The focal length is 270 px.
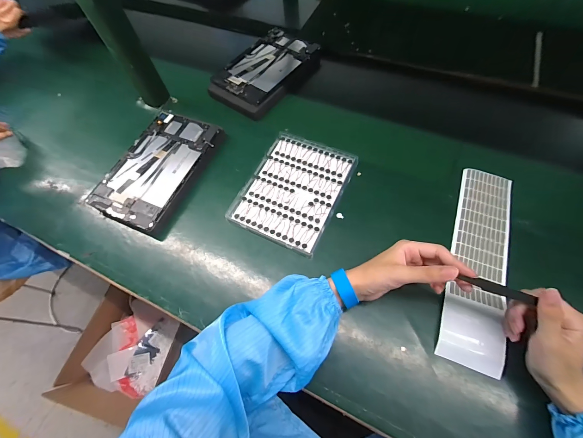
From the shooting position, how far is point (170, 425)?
0.252m

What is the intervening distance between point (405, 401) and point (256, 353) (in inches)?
7.98

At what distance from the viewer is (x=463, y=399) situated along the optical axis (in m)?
0.339

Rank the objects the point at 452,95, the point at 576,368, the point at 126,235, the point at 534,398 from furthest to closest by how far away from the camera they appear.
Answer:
the point at 452,95
the point at 126,235
the point at 534,398
the point at 576,368

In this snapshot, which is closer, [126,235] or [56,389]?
[126,235]

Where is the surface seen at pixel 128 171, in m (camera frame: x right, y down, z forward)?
(-0.307, -0.090, 0.503)

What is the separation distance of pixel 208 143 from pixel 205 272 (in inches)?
9.77

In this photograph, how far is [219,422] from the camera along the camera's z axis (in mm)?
275

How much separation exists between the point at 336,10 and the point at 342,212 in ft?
1.933

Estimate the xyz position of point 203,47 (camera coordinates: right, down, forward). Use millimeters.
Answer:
(-433, -843, 1318)

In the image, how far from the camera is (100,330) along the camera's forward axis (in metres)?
0.797

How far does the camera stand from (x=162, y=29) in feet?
4.204

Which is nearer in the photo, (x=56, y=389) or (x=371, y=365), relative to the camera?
(x=371, y=365)

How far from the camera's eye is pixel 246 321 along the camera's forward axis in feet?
1.159

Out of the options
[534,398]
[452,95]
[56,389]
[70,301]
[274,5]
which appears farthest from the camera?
[70,301]

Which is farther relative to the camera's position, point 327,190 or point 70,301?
point 70,301

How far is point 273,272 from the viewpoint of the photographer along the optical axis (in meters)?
0.427

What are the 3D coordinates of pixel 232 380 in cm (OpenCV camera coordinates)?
(-7.0, 19.0, 31.5)

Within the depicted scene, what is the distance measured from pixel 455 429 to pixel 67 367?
91.3 centimetres

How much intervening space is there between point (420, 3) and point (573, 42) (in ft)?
1.200

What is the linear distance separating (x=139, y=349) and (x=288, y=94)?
0.882 m

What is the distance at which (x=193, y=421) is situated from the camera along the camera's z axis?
267 mm

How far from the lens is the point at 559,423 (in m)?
0.301
